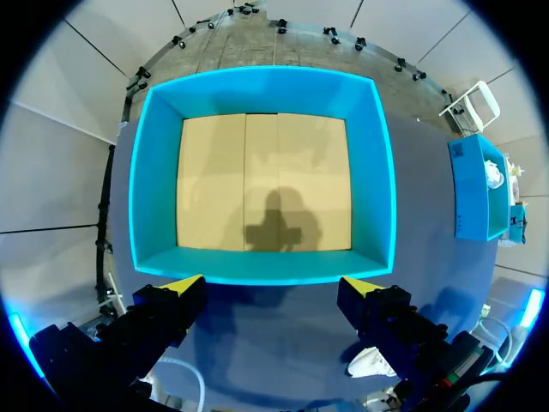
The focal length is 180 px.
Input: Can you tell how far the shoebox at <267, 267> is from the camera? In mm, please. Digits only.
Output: 248
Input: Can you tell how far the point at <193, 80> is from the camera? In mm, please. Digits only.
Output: 213
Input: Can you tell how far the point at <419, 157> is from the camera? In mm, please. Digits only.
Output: 346
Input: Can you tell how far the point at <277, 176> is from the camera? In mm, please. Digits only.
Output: 338
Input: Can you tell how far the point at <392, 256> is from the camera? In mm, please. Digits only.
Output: 205
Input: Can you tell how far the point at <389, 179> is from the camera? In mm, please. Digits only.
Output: 209
